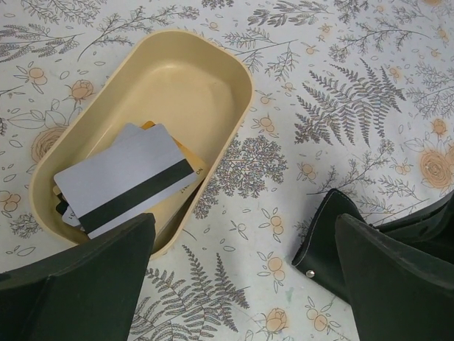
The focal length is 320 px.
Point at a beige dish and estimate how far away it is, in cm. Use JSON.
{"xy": [180, 84], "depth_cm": 28.7}
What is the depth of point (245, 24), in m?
0.33
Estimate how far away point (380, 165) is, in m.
0.32
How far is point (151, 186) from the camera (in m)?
0.23
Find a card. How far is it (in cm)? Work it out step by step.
Location: (121, 180)
Edge pixels: (71, 208), (175, 144)
Apparent span = √((175 − 71)² + (208 − 144)²) = 122 px
Real span ≈ 8.4 cm
Distance from the camera = focal length × real span ÷ apparent span = 320 × 8.4 ÷ 122 = 22.0 cm
